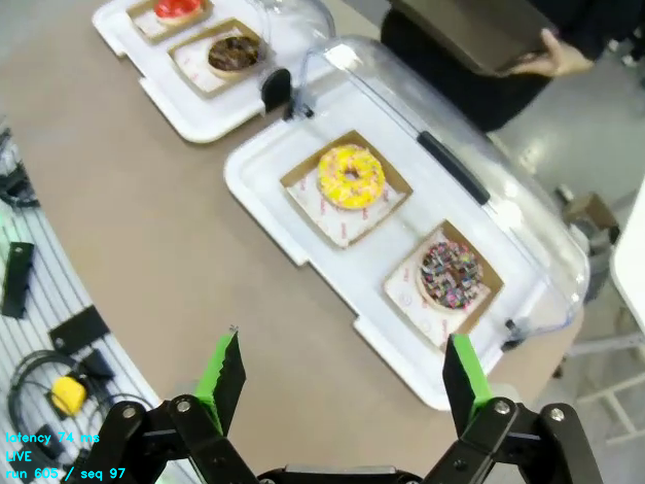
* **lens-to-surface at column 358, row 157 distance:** 51.8 cm.
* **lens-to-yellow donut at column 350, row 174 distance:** 53.1 cm.
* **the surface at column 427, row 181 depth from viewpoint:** 55.8 cm.
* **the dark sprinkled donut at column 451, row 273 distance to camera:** 47.9 cm.
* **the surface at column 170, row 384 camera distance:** 42.6 cm.
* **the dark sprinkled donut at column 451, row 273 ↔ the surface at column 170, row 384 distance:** 39.6 cm.
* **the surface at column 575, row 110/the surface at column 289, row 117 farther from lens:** The surface at column 575, row 110.
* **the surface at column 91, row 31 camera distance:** 57.5 cm.
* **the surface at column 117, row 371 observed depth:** 54.8 cm.
